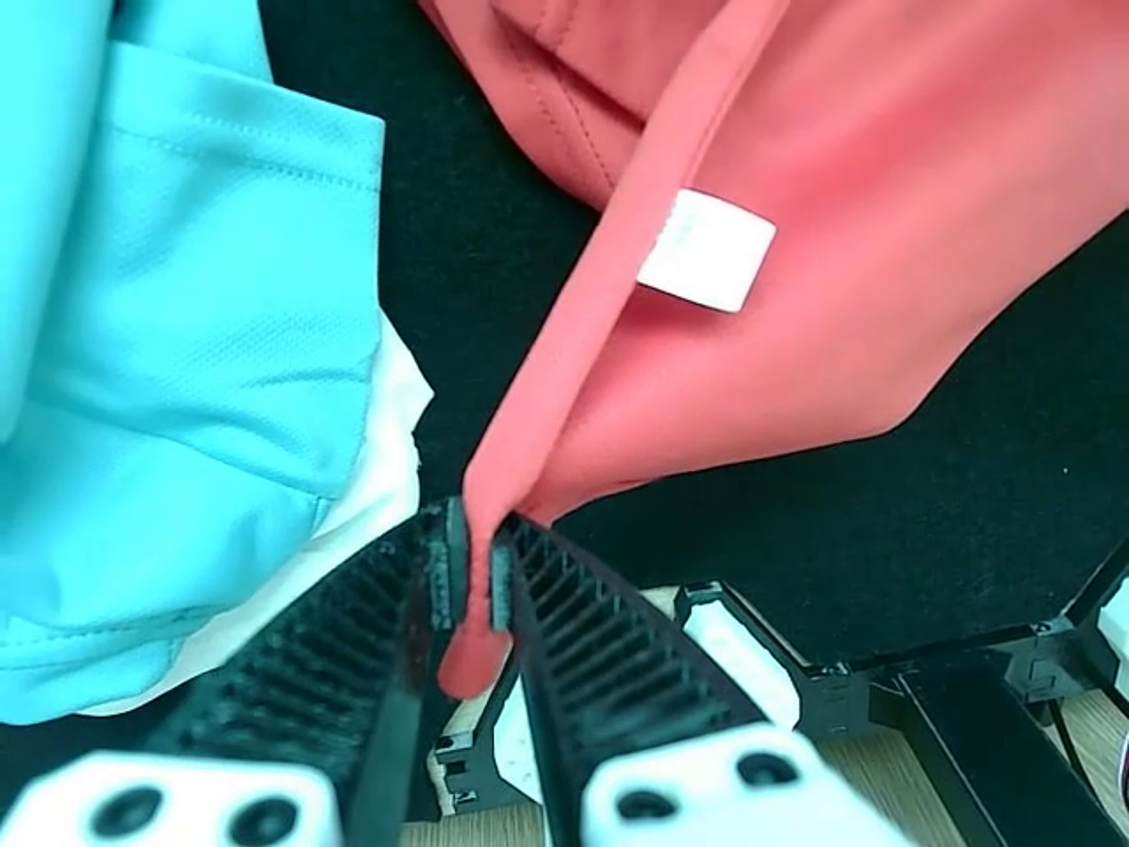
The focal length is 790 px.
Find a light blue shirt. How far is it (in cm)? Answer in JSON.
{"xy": [161, 318], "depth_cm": 16.8}
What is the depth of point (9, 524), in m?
0.172
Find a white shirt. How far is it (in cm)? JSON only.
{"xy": [399, 417], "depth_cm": 21.6}
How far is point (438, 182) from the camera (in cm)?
20.0
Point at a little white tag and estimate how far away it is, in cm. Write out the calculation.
Location: (704, 247)
Endpoints: (686, 300), (727, 204)
Apparent span = sqrt((727 - 686)**2 + (300 - 204)**2) = 104 px
Actual span ~ 1.9 cm
Depth = focal length * actual span / apparent span = 790 * 1.9 / 104 = 14.4 cm
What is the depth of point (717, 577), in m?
0.262
